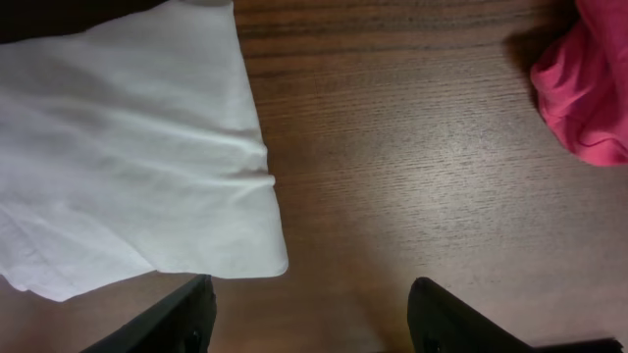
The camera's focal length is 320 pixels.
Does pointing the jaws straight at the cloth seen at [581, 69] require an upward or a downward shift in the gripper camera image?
up

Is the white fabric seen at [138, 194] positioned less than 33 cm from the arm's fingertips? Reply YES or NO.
YES

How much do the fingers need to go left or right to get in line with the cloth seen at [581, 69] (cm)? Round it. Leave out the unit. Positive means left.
-13

